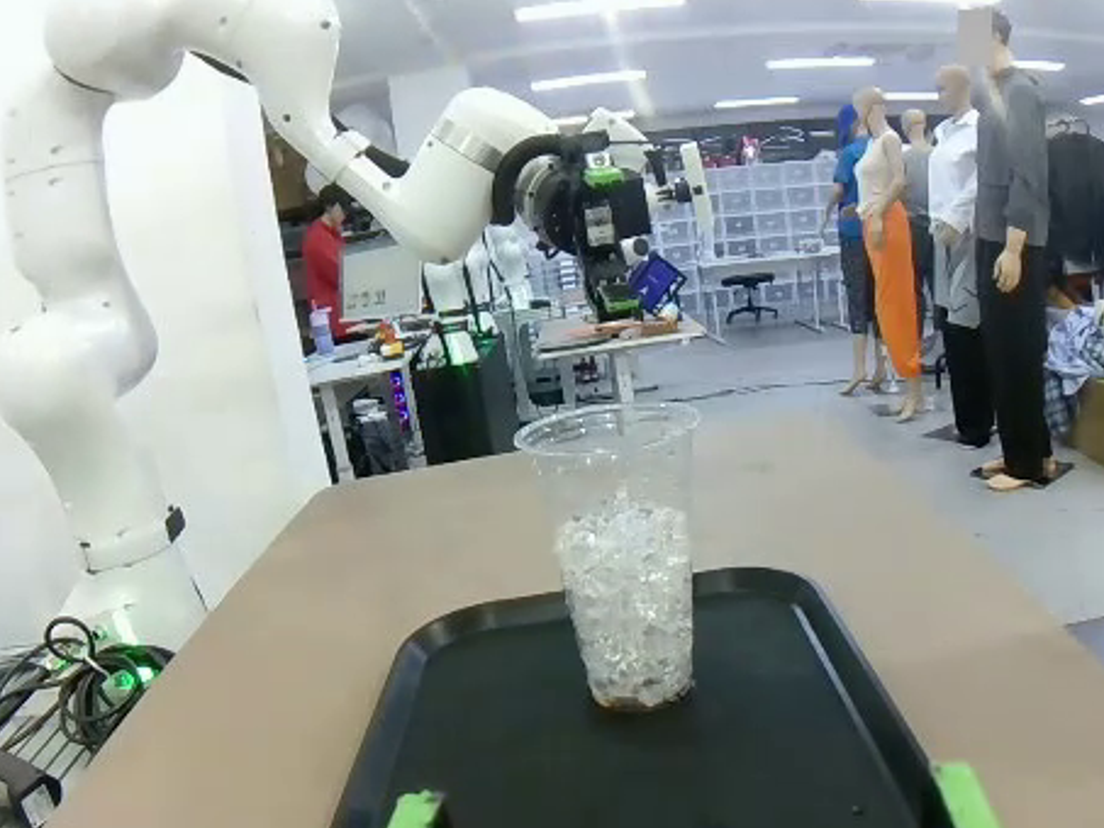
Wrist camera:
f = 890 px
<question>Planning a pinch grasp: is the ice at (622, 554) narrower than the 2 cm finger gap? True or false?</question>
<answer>False</answer>
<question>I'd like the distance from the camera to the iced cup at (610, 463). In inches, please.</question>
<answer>The depth is 15.6 in.</answer>
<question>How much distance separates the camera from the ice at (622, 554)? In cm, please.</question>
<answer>It's roughly 41.2 cm from the lens.</answer>
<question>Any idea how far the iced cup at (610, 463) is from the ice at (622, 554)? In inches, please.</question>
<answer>I'd say 1.7 in.</answer>
